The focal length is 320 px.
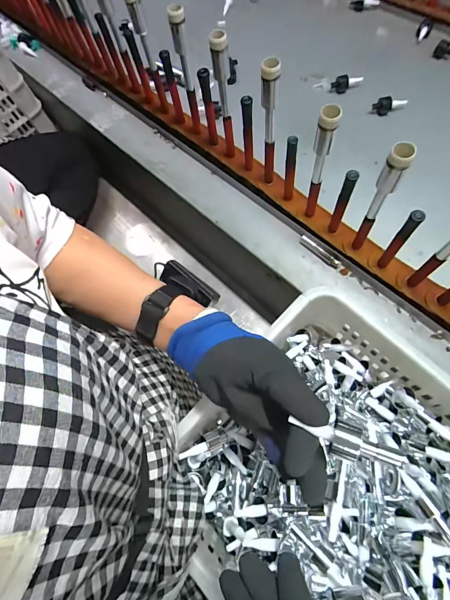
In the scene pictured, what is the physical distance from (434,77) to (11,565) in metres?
1.053

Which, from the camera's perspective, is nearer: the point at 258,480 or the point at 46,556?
the point at 46,556

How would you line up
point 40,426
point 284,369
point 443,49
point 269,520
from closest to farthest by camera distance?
point 40,426, point 284,369, point 269,520, point 443,49

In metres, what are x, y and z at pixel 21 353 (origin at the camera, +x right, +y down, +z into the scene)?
(-0.092, 0.024, 0.144)

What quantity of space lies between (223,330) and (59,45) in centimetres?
99.6

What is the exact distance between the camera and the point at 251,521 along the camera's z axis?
1.300 feet

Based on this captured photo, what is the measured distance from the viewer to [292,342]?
476 millimetres

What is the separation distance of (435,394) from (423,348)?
0.366ft

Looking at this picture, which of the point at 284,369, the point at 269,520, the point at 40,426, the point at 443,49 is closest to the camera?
the point at 40,426

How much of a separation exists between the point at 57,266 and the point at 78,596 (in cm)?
26.1

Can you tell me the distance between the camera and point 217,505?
16.18 inches

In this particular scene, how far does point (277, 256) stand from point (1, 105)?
0.855m

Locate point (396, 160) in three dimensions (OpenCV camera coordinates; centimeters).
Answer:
(18.9, -15.3, 34.9)

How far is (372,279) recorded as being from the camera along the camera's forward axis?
53.1cm

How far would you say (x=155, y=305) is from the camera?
0.316 meters

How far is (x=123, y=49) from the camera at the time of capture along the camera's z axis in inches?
26.48

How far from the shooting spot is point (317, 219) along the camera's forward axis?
57.9 cm

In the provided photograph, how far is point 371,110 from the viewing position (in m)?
0.705

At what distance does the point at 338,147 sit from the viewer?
74.5cm

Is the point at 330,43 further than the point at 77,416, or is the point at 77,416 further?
the point at 330,43

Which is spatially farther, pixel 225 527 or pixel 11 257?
pixel 225 527

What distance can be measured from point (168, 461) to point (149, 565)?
8.0cm

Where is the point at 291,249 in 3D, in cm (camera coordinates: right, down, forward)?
(12.1, -9.2, 57.7)
